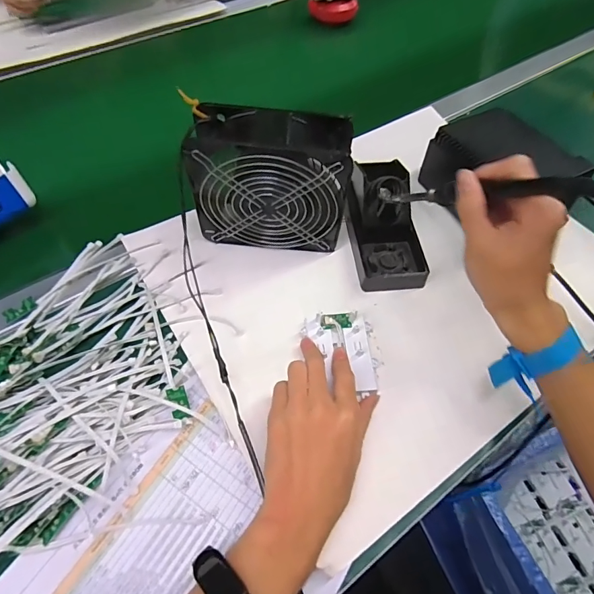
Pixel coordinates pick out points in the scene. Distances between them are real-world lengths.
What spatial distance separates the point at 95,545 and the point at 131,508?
1.29 inches

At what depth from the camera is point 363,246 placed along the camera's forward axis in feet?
1.55

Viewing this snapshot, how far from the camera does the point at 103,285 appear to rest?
17.23 inches

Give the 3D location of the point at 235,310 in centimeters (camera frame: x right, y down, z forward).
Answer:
(-6.3, 1.2, 43.2)

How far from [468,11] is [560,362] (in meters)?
1.36

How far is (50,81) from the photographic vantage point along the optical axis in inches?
31.36

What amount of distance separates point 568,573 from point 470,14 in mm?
1433

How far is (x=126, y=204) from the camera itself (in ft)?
3.26

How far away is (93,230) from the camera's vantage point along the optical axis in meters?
0.95

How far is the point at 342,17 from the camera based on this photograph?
2.395 ft

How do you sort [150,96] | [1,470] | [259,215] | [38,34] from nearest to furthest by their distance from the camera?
[1,470] → [259,215] → [38,34] → [150,96]

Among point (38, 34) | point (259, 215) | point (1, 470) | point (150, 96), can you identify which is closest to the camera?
point (1, 470)

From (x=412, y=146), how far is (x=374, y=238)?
222 mm

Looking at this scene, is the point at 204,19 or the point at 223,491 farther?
the point at 204,19

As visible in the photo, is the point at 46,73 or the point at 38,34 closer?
the point at 38,34

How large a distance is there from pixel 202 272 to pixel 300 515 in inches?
10.31

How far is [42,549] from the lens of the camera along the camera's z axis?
0.33 meters

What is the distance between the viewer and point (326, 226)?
0.43 metres

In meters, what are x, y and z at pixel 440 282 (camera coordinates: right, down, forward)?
(0.155, -0.016, 0.449)

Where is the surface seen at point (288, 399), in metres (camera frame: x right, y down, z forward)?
(-0.006, 0.081, 0.339)

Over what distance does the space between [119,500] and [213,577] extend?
0.11m

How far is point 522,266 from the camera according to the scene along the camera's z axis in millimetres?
312

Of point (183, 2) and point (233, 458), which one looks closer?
point (233, 458)
